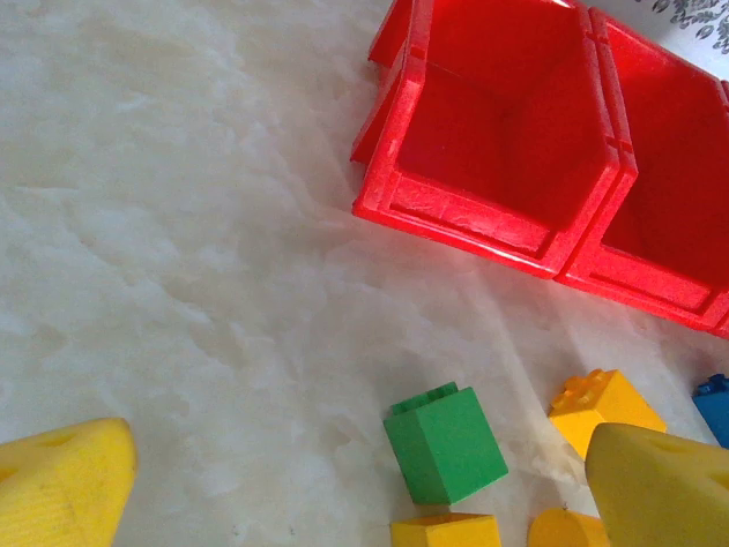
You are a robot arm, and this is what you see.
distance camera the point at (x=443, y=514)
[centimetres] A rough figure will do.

The point at (x=443, y=514) lies at roughly 20 cm from the camera.

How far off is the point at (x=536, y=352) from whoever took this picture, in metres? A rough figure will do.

The distance between the lens and the point at (x=536, y=352) is 0.26 m.

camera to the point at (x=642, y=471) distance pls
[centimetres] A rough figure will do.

The distance from the camera to the point at (x=642, y=471) is 8 cm.

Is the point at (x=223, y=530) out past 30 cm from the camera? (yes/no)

no

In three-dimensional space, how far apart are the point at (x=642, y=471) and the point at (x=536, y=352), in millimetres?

The actual distance between the point at (x=642, y=471) and the point at (x=536, y=352) is close to 191 mm.

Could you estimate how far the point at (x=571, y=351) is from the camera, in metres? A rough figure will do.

The camera is separated from the point at (x=571, y=351) by 0.27 m.

